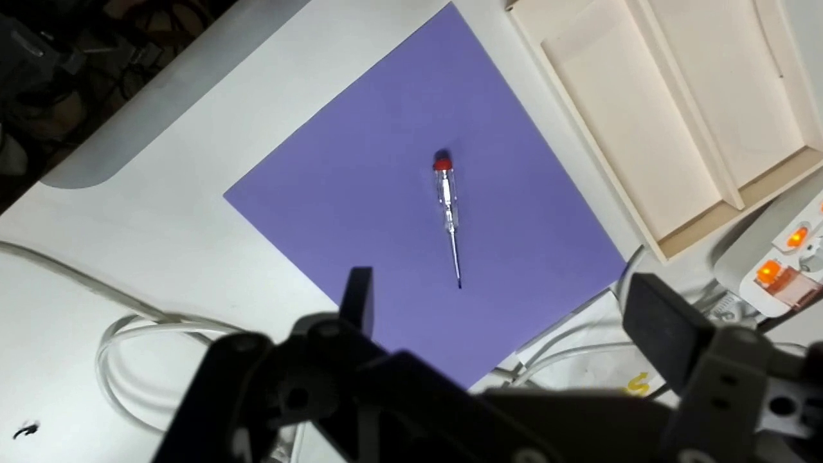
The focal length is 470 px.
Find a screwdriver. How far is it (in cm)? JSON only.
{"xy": [444, 172], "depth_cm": 42.5}
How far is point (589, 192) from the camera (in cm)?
46.1
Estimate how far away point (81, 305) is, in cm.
45.4
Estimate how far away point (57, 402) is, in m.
0.495
